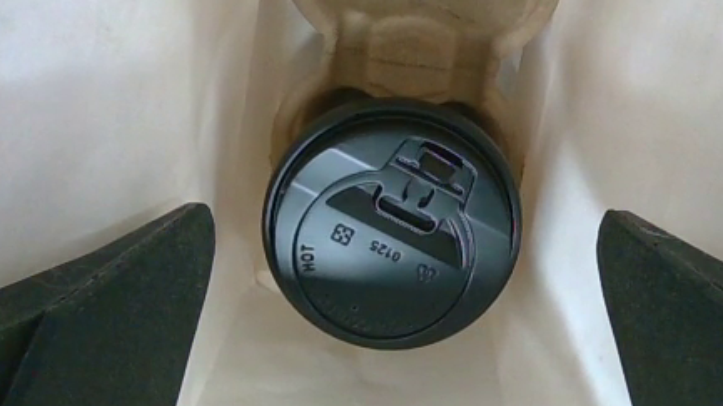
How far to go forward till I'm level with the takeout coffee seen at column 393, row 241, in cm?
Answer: 3.1 cm.
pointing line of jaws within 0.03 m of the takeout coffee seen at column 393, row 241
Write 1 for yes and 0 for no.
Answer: 0
